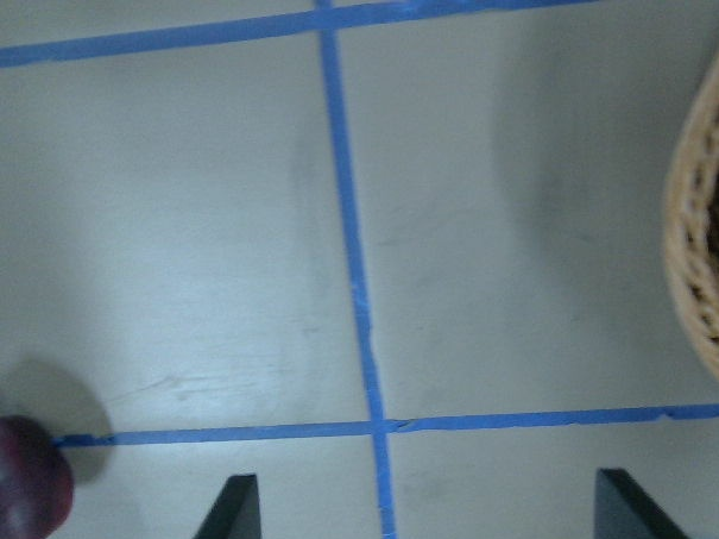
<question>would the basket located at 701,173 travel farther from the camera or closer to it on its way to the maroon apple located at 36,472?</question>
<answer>farther</answer>
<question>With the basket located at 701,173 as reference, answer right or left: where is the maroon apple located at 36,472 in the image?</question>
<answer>left</answer>
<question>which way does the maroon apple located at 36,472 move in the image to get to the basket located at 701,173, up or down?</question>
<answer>up</answer>
